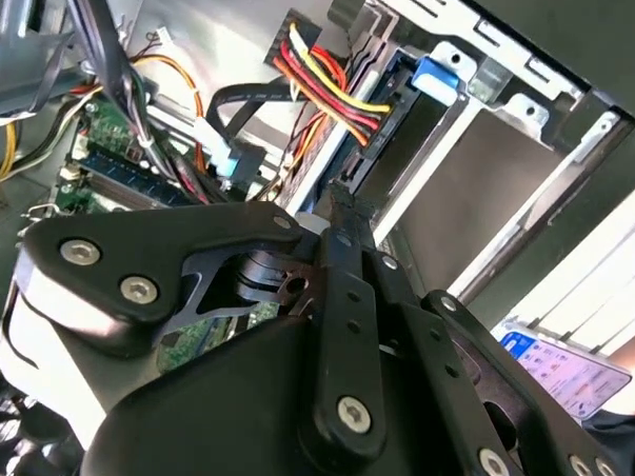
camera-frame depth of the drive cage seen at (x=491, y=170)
24.0 cm.

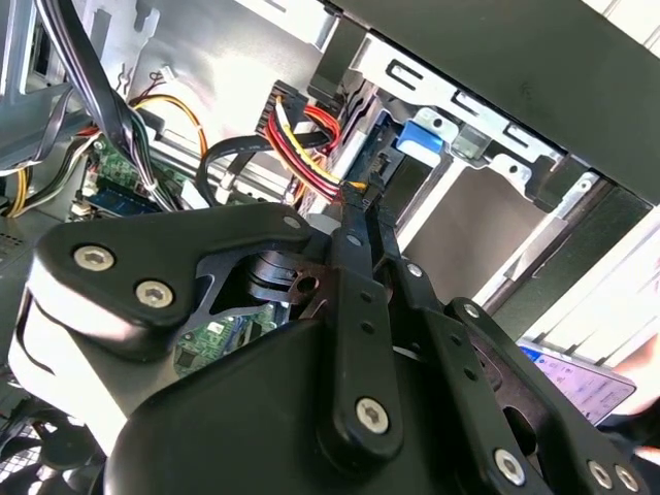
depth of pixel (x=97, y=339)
6.7 cm.

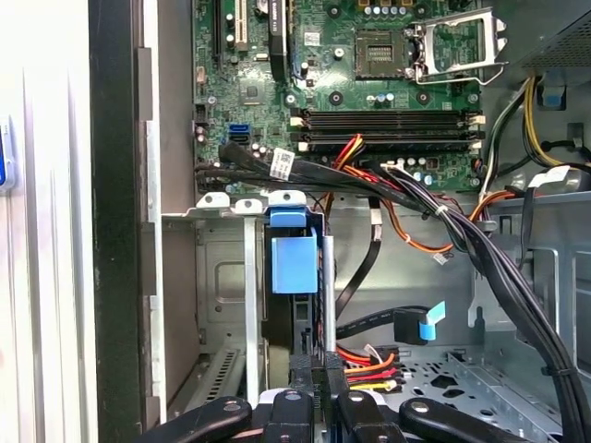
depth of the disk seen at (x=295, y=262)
17.0 cm.

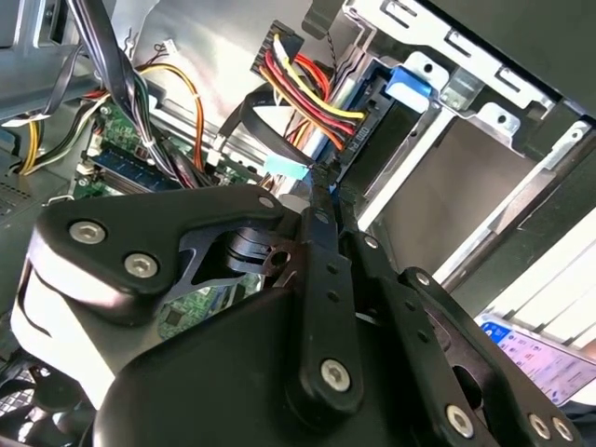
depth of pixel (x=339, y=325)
7.5 cm.

